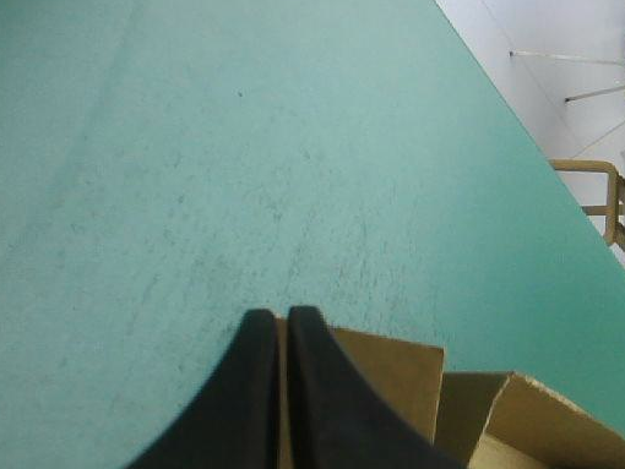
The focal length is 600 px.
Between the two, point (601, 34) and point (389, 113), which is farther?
point (601, 34)

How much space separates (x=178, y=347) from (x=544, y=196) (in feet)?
1.66

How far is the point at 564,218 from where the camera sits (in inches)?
28.52

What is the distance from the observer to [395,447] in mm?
73

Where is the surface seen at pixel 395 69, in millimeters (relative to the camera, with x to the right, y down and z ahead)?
(69, -139, 505)

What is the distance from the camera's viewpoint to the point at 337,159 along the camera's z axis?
0.44 m

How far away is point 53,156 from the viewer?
0.28 metres

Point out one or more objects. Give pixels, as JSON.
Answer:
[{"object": "box", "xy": [501, 432]}]

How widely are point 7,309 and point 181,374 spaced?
97mm

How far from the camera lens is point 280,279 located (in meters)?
0.38

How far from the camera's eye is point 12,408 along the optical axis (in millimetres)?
259

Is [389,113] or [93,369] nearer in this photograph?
[93,369]

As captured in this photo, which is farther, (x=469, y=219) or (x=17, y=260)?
(x=469, y=219)

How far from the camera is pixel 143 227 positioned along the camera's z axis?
1.028ft

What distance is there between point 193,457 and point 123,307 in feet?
0.80

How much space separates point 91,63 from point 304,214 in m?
0.17

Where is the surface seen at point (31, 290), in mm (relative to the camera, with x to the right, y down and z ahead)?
(-126, 25, 269)

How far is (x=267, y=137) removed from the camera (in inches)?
15.26
